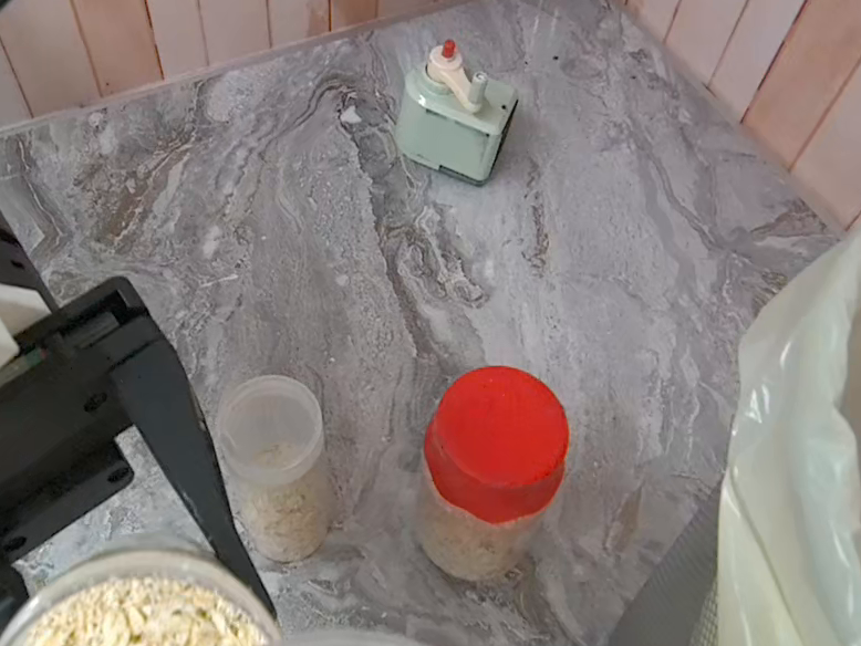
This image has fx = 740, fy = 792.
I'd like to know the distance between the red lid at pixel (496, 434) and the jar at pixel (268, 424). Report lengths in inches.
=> 4.5
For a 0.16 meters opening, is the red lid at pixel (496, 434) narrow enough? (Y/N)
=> Y
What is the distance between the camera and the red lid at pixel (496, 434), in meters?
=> 0.362
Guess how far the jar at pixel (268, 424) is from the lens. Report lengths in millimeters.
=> 383
